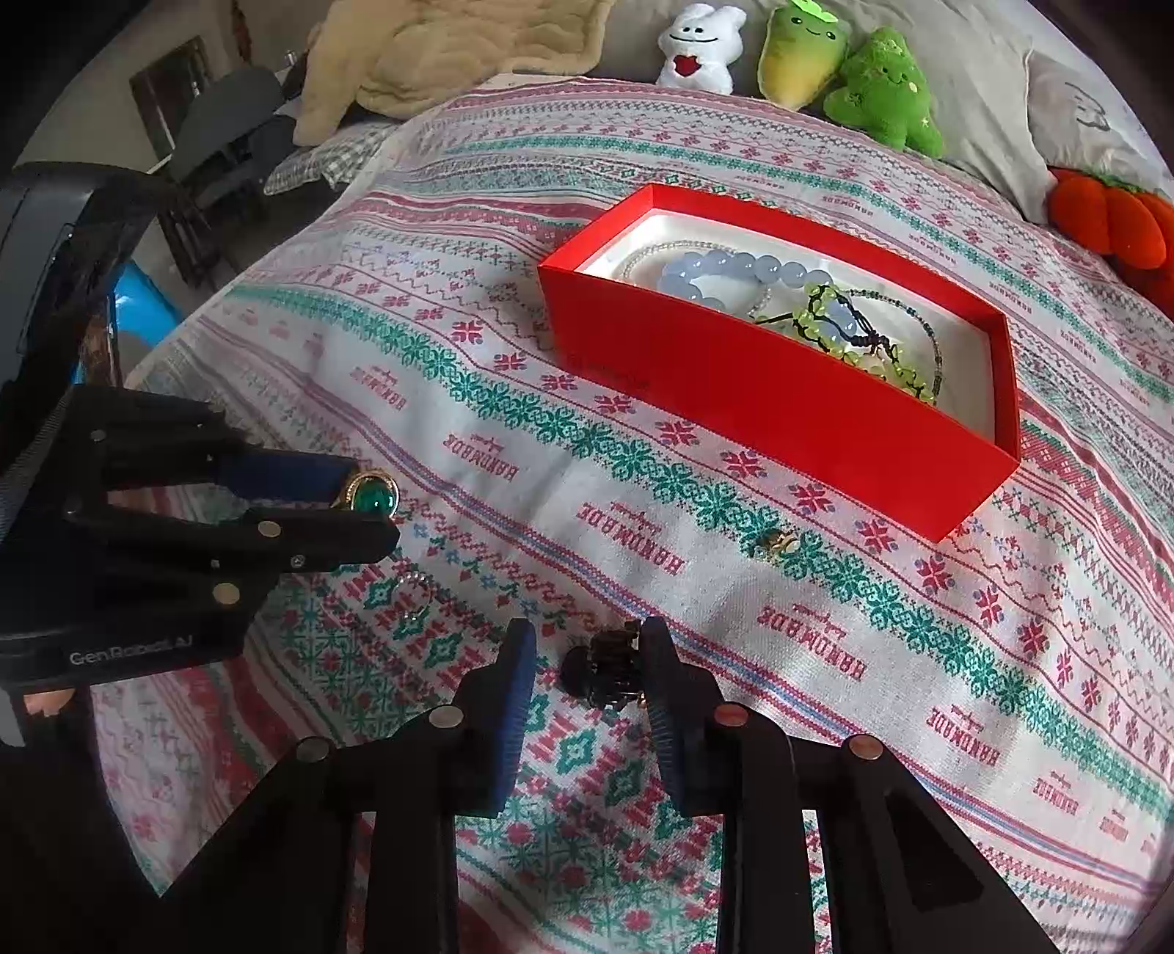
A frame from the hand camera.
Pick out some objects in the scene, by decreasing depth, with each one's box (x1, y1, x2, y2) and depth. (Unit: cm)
- blue bead bracelet: [656, 249, 831, 313]; 15.3 cm
- small gold ring: [756, 528, 801, 559]; 14.2 cm
- red box: [539, 185, 1020, 542]; 13.2 cm

